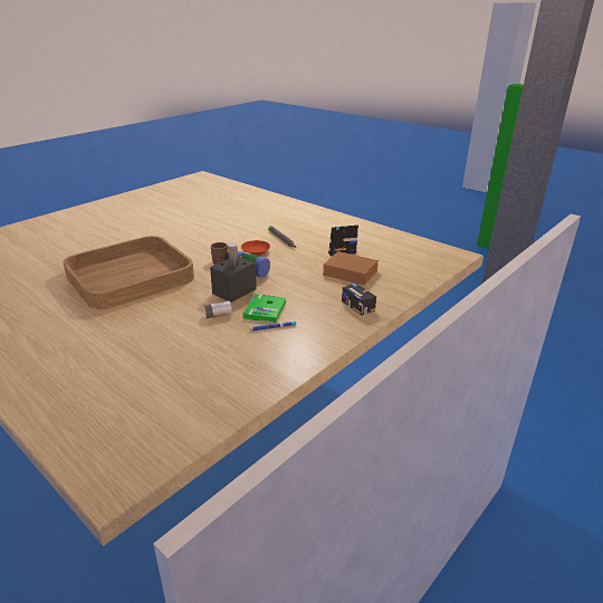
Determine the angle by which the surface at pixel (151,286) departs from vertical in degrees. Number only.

1

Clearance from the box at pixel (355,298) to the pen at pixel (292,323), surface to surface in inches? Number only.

4.9

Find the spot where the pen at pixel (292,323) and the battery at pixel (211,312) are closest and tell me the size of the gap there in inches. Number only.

2.4

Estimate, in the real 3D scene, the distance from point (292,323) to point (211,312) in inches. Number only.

6.1

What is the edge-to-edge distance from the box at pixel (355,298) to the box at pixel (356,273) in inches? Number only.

2.2

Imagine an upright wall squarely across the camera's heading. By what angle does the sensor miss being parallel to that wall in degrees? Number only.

30

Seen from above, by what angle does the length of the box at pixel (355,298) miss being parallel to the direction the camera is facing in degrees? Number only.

33

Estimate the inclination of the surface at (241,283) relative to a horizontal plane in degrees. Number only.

90

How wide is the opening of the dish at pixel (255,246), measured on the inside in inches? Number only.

2.7

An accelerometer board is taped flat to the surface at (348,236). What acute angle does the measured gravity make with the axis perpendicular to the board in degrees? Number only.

90

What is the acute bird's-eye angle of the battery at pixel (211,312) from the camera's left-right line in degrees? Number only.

21

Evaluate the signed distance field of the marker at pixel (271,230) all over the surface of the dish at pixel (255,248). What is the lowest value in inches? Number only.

1.8

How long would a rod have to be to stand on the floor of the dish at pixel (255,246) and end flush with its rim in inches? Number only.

0.4

